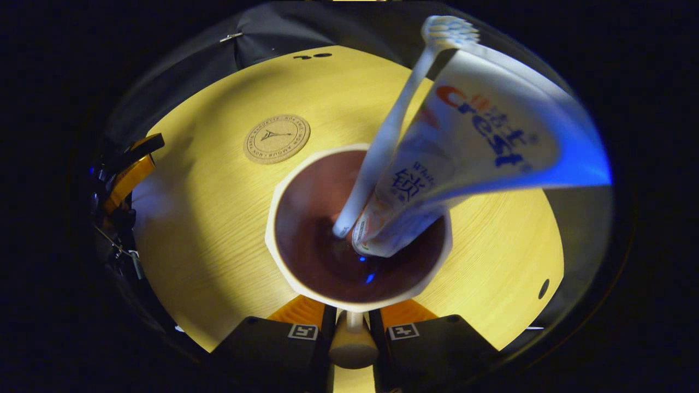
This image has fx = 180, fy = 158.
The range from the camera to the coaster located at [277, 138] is 211 mm.
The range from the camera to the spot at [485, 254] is 153 mm.
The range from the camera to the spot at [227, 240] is 161 mm.
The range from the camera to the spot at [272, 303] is 138 mm.
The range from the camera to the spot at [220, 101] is 265 mm.
